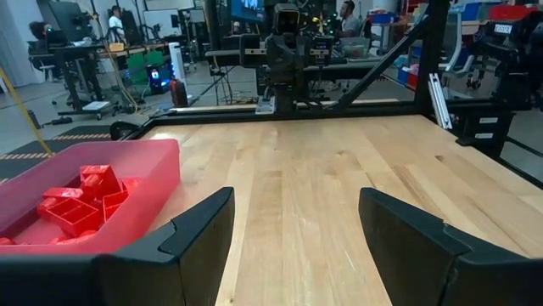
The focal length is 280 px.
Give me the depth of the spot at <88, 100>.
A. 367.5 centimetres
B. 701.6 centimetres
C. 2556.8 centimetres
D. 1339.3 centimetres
A
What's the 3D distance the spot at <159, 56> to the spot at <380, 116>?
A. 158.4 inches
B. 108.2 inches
A
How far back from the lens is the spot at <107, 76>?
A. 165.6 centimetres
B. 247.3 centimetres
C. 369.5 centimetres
C
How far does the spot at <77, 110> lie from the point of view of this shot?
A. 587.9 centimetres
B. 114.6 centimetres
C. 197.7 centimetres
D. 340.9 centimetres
D
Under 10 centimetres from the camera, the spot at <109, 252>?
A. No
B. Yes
A
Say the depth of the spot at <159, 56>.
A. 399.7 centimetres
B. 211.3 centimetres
A
